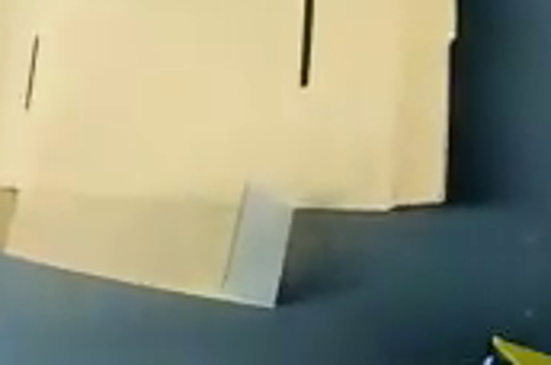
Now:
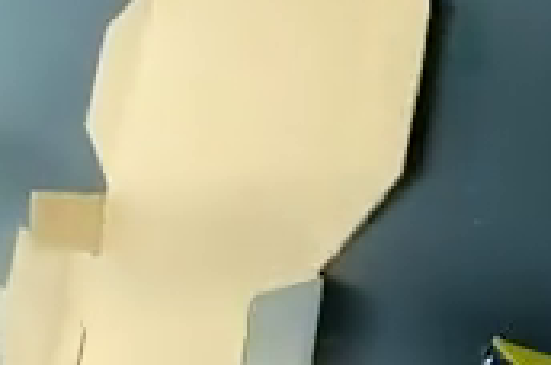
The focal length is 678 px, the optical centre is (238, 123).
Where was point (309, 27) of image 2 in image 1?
out of view
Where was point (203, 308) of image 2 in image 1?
out of view
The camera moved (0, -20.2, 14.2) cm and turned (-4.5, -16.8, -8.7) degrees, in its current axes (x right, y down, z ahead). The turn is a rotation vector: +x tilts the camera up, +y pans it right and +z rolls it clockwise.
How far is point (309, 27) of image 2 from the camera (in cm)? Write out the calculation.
In image 1: out of view, so can't triangulate
Estimated depth ≈ 28.1 cm
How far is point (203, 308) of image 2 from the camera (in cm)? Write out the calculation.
In image 1: out of view, so can't triangulate
Estimated depth ≈ 30.0 cm
